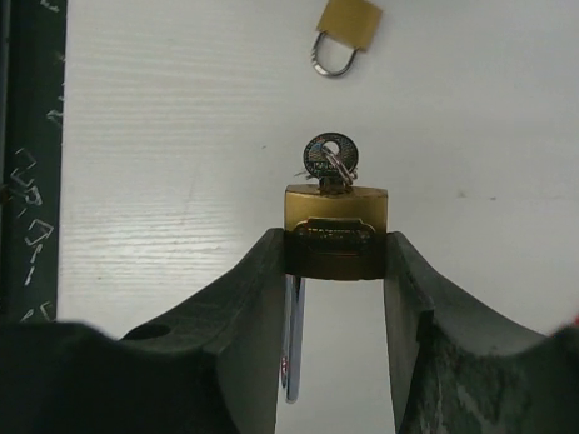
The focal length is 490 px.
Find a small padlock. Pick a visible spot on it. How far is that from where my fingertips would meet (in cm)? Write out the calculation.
Where the fingertips would meet: pixel (336, 244), depth: about 14.9 cm
Small padlock: pixel (352, 18), depth: about 32.8 cm
Forward = object depth - fingertip depth = 32.8 - 14.9 = 17.9 cm
Right of the fingertips: about 1.0 cm
Down from the fingertips: about -12.9 cm
Total distance = sqrt(forward^2 + right^2 + down^2) = sqrt(17.9^2 + 1.0^2 + (-12.9)^2) = 22.1 cm
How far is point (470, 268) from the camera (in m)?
0.344
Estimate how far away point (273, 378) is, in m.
0.118
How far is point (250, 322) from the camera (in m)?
0.088
